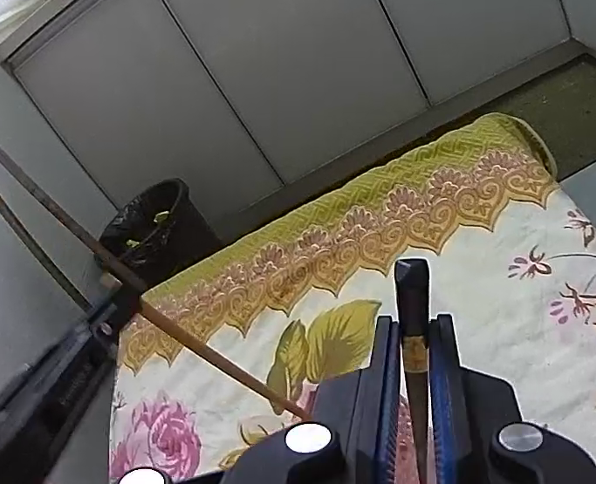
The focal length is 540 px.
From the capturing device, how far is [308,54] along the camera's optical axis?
112.0cm

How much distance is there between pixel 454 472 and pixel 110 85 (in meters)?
1.20

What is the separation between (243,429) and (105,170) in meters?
0.90

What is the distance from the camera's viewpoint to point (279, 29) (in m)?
1.08

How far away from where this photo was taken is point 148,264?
1.01 meters

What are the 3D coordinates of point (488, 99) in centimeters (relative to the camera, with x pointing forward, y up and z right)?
(121.9, 34.8, 45.7)

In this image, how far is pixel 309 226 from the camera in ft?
2.26

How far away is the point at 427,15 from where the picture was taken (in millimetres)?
1083

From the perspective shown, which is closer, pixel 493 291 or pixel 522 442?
pixel 522 442

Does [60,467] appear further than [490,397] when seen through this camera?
Yes

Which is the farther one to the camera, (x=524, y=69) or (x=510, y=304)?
(x=524, y=69)

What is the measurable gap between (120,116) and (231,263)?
24.72 inches

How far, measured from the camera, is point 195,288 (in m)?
0.73

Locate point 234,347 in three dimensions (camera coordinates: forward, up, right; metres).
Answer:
(0.611, -0.121, -0.076)

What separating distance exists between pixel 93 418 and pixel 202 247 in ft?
1.39

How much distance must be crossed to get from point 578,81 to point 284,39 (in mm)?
706

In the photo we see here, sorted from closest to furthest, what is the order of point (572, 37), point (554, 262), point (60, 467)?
1. point (554, 262)
2. point (60, 467)
3. point (572, 37)

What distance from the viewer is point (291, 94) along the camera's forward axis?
1174 millimetres

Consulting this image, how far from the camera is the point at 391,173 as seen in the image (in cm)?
67.1

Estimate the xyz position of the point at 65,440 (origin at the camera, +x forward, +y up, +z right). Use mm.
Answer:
(171, -71, -86)

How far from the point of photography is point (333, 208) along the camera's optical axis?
68.7cm

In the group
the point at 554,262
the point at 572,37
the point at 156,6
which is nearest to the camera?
the point at 554,262

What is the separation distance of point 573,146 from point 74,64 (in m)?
1.10
